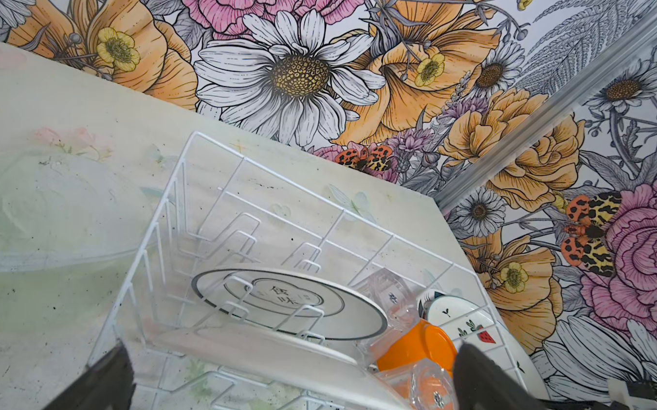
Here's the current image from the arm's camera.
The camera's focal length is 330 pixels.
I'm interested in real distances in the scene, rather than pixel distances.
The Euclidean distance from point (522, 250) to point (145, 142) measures 81.7cm.
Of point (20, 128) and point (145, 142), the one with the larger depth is point (145, 142).
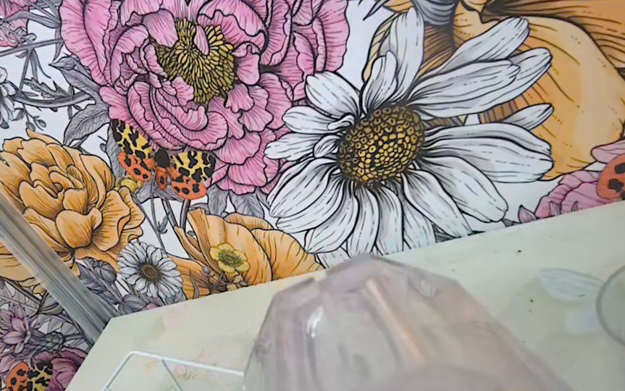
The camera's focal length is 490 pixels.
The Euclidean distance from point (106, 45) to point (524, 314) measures 53.4cm.
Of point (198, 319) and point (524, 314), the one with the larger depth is point (198, 319).
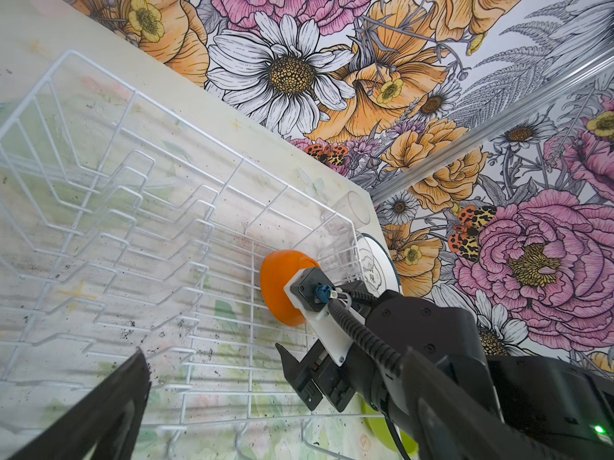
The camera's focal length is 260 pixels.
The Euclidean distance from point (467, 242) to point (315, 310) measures 72.0cm.
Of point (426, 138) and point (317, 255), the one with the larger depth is point (426, 138).
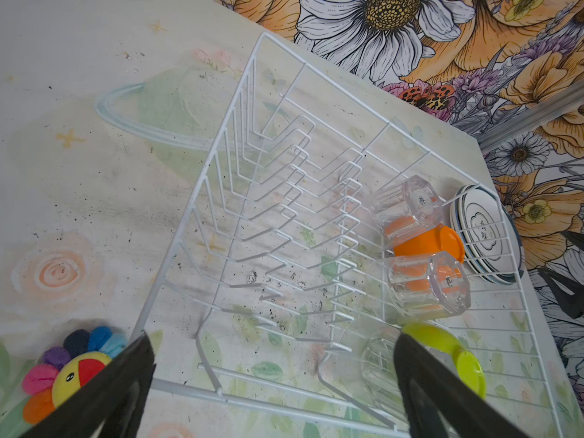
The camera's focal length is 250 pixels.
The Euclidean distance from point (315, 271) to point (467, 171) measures 59.2cm.
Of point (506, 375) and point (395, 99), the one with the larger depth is point (395, 99).
